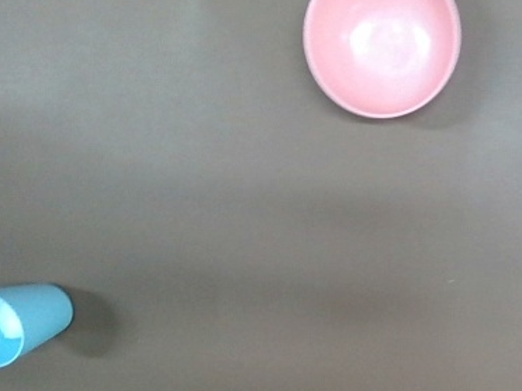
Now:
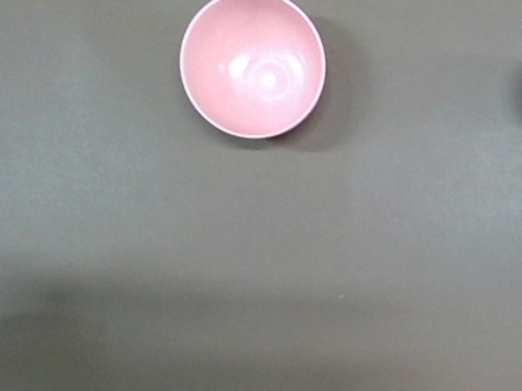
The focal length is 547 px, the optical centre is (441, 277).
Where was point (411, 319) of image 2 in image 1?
[521, 309]
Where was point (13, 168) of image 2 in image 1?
[130, 132]
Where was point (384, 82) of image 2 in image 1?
[514, 55]
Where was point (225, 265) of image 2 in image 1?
[336, 242]
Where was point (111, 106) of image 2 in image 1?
[227, 71]
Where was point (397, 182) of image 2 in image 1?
[519, 166]
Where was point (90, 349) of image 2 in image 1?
[202, 316]
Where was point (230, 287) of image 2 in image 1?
[339, 265]
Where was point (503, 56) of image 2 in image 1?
out of view
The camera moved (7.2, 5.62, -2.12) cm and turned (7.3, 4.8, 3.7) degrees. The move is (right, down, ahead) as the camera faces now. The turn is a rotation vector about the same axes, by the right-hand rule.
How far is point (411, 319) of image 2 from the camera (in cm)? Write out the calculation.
Same point in image 1: (521, 309)
Lens distortion: small
With the camera's turn undone = (521, 309) rotated by (-7.3, -4.8, -3.7) degrees = (480, 375)
Disparity in x = 480 - 411 = 69 px
Pixels from centre = 480 - 441 = 39 px
Depth = (focal length * move right - pixels from centre * move ahead) / disparity = (547 * 7.2 - 39 * (-2.12)) / 69 = (3938.4 - (-82.68)) / 69 = 4021.08 / 69 = 58.3 cm
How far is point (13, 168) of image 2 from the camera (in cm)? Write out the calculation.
Same point in image 1: (130, 132)
Lens distortion: too large to triangulate
Depth ~ 55.6 cm
